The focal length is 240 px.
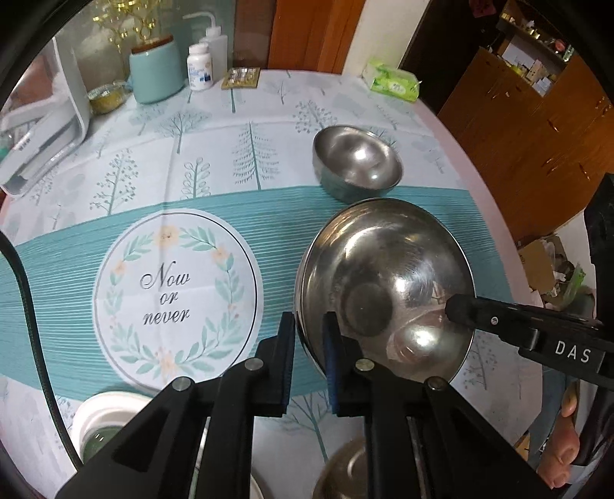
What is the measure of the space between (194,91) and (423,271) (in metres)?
0.50

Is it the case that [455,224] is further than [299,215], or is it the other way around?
[455,224]

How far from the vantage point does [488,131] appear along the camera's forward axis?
3.758ft

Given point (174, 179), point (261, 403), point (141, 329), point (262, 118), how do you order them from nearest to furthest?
1. point (261, 403)
2. point (141, 329)
3. point (174, 179)
4. point (262, 118)

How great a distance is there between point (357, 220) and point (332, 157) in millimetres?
157

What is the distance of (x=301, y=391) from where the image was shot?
0.19 meters

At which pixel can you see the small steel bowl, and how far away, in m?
[357,163], 0.274 m

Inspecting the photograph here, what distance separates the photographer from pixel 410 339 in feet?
0.46

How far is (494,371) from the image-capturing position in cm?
22.9

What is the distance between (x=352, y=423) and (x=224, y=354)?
5.54 inches

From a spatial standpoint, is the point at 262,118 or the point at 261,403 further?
the point at 262,118

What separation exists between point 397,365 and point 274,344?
87 millimetres

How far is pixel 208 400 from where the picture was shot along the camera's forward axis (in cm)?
6.3

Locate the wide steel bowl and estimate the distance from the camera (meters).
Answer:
(388, 284), 0.156 meters

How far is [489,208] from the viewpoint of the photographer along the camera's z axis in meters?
0.35

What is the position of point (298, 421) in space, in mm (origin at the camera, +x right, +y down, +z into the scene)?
(-6, 149, 182)

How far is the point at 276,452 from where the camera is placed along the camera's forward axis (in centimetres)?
16.6

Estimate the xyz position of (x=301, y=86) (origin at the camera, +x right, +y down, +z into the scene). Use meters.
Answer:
(-0.008, -0.359, 0.393)

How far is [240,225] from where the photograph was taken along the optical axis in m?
0.25
